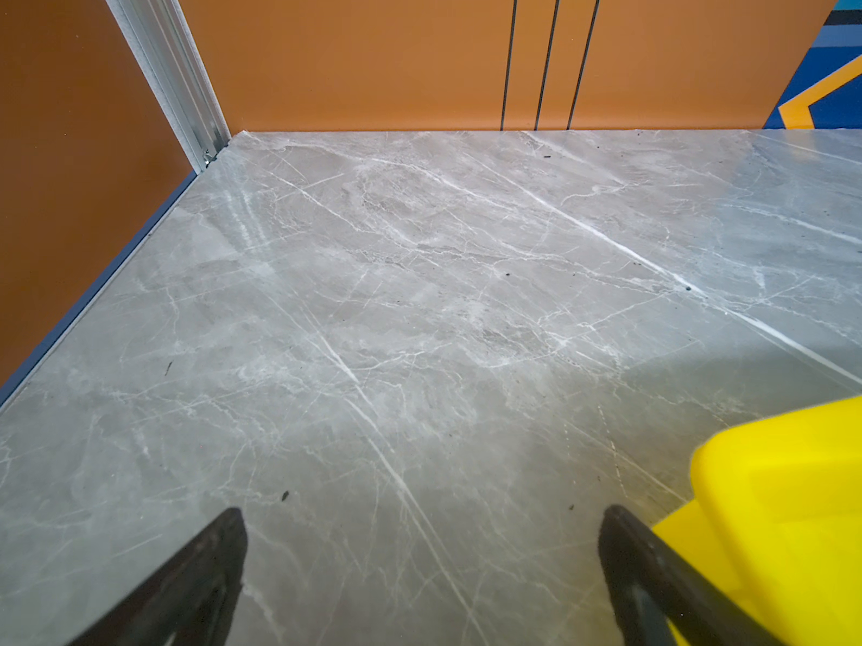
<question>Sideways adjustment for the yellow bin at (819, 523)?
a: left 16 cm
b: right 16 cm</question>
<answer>b</answer>
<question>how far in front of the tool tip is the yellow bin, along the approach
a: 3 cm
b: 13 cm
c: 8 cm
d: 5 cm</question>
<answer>a</answer>
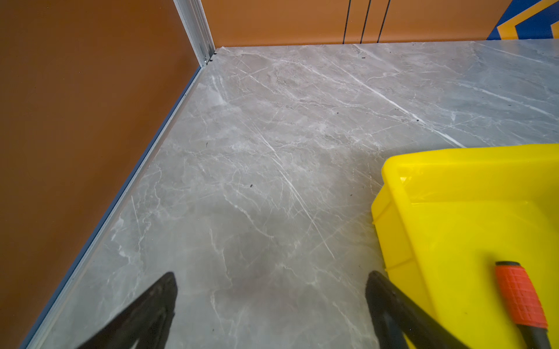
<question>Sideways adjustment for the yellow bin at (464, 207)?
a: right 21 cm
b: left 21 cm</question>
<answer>a</answer>
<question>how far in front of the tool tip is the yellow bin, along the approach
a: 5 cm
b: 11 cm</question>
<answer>b</answer>
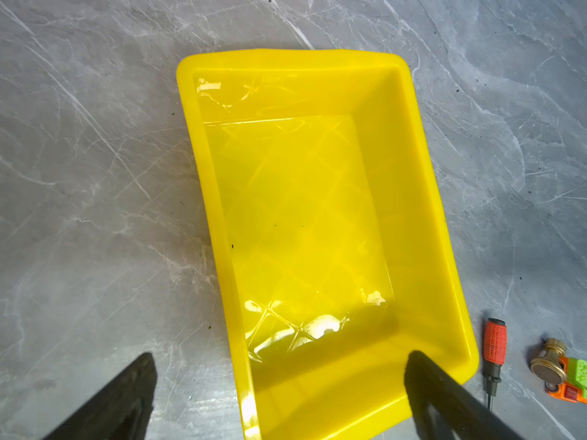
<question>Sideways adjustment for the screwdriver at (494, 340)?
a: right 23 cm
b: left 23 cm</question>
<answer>a</answer>
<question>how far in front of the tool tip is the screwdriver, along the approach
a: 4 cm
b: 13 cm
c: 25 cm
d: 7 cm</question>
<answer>b</answer>
